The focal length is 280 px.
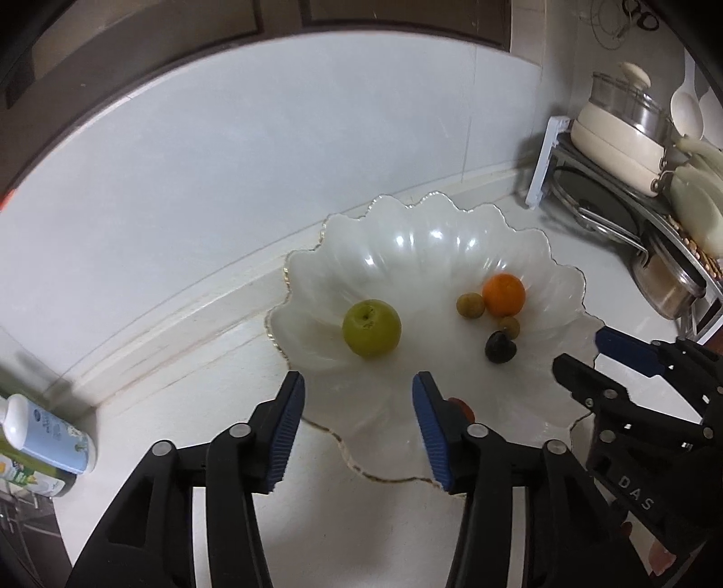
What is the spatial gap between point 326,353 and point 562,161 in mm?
547

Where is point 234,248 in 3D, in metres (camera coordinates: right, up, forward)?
(-0.116, 0.055, 0.239)

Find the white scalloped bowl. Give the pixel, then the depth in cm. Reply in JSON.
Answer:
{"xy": [406, 253], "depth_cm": 29.4}

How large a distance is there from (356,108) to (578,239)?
0.394 m

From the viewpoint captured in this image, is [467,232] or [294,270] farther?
[467,232]

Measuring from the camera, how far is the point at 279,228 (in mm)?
253

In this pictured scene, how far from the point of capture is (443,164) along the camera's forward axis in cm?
30.6

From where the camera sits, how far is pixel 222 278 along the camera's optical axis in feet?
0.819

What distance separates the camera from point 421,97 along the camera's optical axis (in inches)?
8.62

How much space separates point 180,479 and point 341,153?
0.262 m

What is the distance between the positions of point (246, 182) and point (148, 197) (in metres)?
0.084

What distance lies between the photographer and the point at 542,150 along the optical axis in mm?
284

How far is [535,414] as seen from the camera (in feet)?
0.586

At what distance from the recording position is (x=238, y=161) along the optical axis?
184mm

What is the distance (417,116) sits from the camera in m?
0.235

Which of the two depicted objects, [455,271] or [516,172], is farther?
[516,172]

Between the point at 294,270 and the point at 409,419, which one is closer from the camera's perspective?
the point at 409,419

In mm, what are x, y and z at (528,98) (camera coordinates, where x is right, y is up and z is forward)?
(266, 325, 279)
